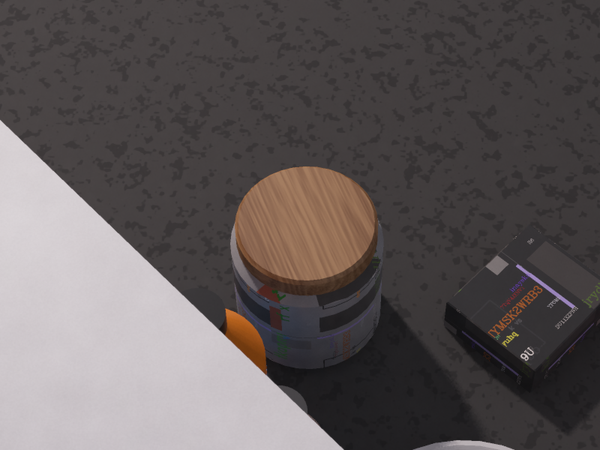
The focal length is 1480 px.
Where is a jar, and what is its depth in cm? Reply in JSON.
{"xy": [308, 265], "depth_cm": 82.8}
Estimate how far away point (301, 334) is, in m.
0.86
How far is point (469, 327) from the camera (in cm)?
89.3
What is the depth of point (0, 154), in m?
0.59
